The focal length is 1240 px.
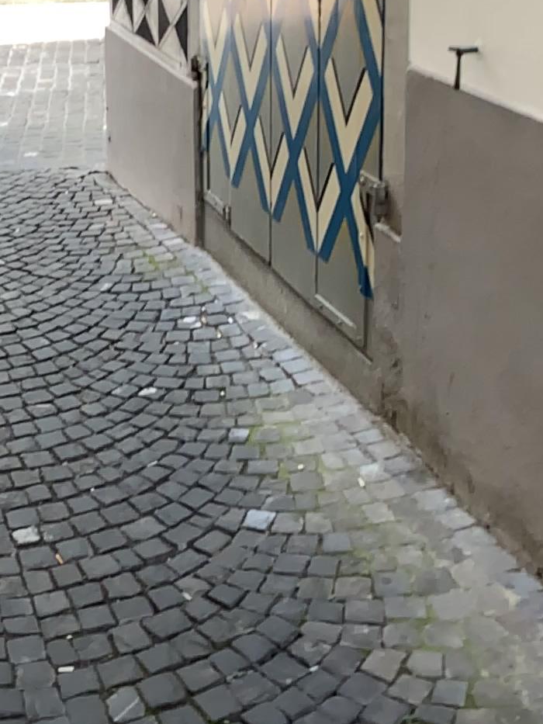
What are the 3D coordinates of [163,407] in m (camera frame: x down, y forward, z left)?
(0.13, 3.62, 0.32)

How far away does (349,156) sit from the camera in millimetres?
3341

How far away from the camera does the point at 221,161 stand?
14.3ft

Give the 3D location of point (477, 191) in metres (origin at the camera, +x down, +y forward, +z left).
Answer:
(-0.38, 2.73, -0.45)

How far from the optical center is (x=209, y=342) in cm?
403

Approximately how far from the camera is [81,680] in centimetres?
248

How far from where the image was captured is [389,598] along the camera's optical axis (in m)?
2.72

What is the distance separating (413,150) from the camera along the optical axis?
119 inches

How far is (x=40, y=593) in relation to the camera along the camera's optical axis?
8.99ft

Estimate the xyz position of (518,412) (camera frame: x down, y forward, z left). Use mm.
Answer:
(104, 2719, -526)

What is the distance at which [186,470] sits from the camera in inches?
129

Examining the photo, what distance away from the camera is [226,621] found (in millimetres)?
2668
